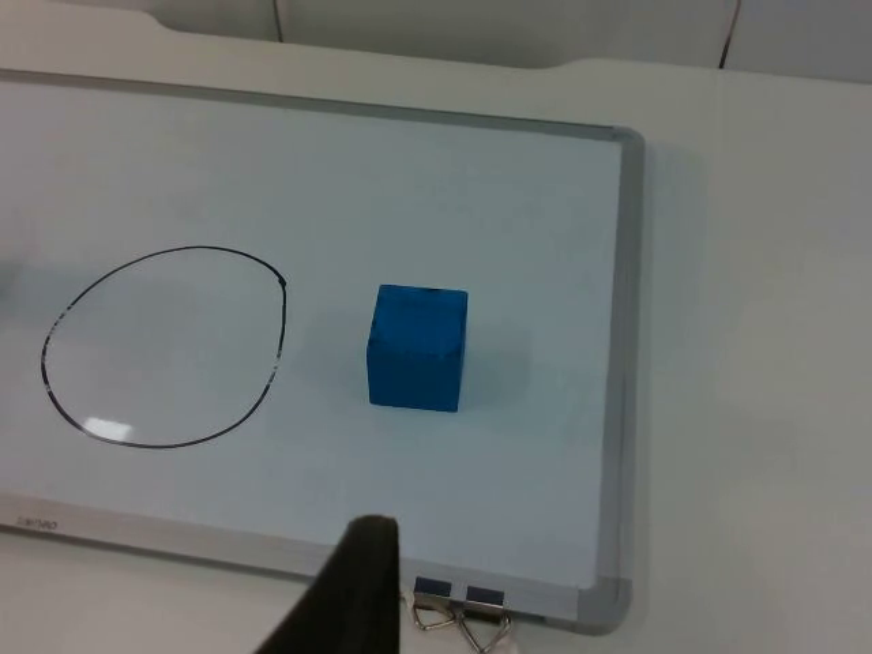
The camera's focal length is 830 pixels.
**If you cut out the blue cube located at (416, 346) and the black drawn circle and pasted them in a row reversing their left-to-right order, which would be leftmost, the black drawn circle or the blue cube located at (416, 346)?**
The blue cube

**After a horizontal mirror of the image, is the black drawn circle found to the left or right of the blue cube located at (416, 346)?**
Right

